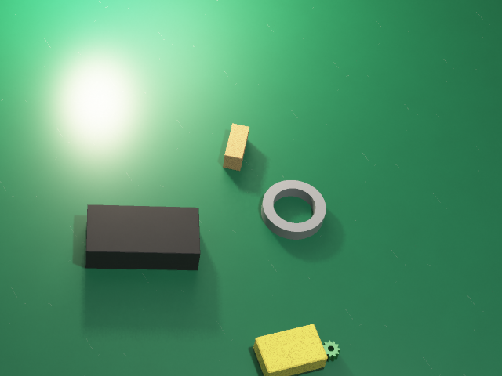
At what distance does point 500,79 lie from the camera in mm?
2579

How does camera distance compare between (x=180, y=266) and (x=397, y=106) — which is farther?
(x=397, y=106)

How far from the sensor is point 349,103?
249.6 centimetres

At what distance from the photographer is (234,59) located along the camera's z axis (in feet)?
8.300

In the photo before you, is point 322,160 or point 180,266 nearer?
point 180,266

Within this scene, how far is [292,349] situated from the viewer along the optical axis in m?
2.114

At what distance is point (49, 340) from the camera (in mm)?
2116

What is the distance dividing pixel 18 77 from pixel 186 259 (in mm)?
520

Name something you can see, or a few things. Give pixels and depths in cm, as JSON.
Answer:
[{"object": "box", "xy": [143, 237], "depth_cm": 219.3}]

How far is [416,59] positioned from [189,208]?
62.6 centimetres

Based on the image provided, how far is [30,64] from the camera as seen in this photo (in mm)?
2462

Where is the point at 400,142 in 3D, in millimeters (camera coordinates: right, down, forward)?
(281, -86, 2453)

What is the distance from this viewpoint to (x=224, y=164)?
7.745 feet

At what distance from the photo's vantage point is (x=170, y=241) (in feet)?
7.201

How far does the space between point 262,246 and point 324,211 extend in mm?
129

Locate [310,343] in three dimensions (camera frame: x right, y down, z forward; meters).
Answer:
(0.097, 0.254, 2.125)

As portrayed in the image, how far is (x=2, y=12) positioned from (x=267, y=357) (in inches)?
35.75
